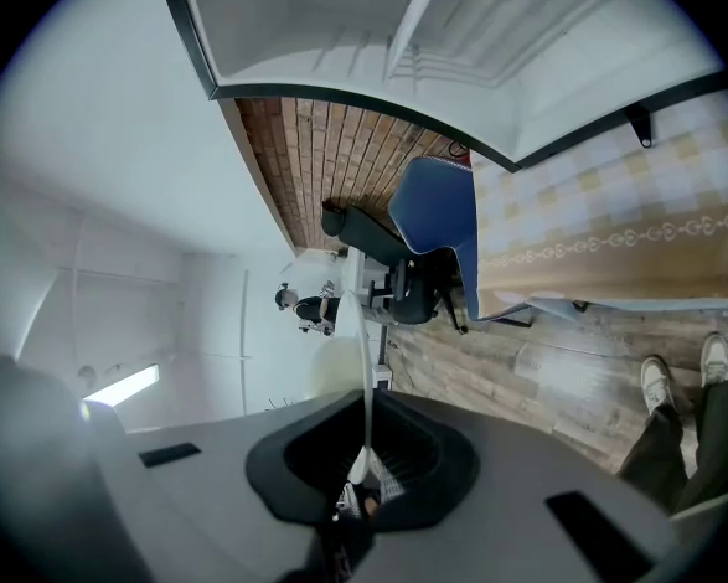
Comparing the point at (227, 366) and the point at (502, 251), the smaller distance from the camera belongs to the point at (502, 251).
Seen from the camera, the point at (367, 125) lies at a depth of 0.6 meters.
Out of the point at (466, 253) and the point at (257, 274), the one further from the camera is the point at (257, 274).
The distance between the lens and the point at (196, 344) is 2.0 meters.
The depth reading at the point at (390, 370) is 2.7 meters.
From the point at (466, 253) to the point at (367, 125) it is 0.7 meters.
